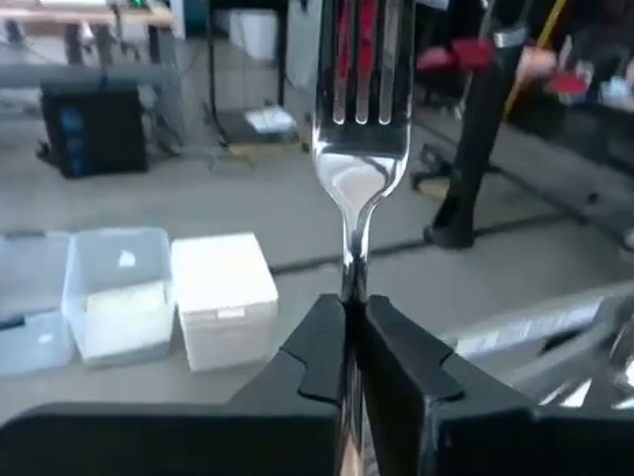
So how far away from us is the surface at <439, 87> in this picture? Give it in centimeters. Answer: It's roughly 391 cm from the lens.
What distance separates the surface at <349, 53> from the camera? Give it in centimeters. Answer: That's 10 cm.
Is the surface at <614, 248> farther from the camera than the surface at <303, 141>, or is it the other way around? Answer: The more distant is the surface at <303, 141>.
Say the depth of the surface at <0, 176>. Give it in centimeters. Answer: Approximately 228 cm.
Measure how far the surface at <439, 87> and the surface at <427, 160> are from each other. Give it in centimeters. Answer: Estimated: 127 cm.
The surface at <608, 228>: less than 100 cm from camera? Answer: No
Along the viewing direction, how far away is the surface at <427, 160>? Give it in centimeters. Answer: 298 cm, roughly.
